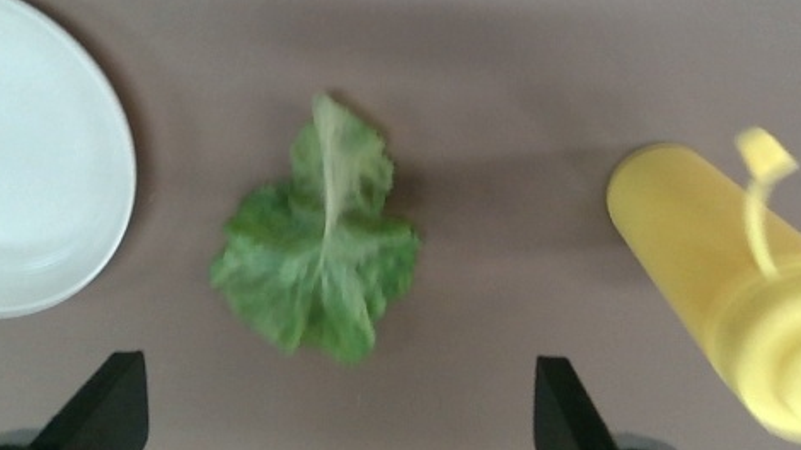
- To pick up the lettuce at (x=312, y=265), how wide is it across? Answer in meters. No need to be exact.
- ~0.11 m.
